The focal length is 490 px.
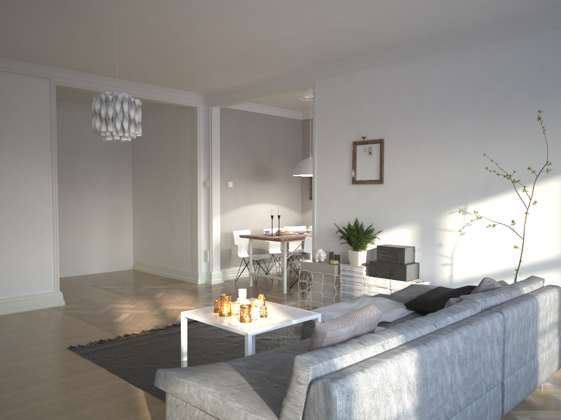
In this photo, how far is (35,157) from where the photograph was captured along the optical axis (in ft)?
18.3

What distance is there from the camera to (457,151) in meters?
4.50

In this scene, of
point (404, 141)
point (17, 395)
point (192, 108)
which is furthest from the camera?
point (192, 108)

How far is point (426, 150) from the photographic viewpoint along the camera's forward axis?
15.5ft

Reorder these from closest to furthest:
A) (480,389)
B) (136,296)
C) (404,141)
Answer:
1. (480,389)
2. (404,141)
3. (136,296)

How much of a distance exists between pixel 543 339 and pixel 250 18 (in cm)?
324

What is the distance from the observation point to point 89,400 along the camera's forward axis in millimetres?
3134

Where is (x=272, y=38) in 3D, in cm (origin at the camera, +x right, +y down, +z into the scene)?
(-7, -167, 452)

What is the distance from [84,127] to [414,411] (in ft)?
24.2

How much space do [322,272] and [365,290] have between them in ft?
1.77

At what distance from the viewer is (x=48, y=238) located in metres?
5.69

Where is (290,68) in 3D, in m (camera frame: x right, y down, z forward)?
(0.11, -1.72, 5.61)

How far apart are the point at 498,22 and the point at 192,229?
192 inches

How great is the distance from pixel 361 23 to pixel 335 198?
6.59 ft

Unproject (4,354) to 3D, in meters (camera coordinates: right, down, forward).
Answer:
(-2.29, 1.13, 4.03)

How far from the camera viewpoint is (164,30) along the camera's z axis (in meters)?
4.33

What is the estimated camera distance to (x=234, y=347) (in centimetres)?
419

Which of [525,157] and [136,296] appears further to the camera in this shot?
[136,296]

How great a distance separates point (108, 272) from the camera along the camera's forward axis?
27.2ft

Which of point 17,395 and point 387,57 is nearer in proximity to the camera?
point 17,395

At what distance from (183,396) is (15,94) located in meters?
4.62

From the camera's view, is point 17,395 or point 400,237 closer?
point 17,395

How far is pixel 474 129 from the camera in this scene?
14.4 feet
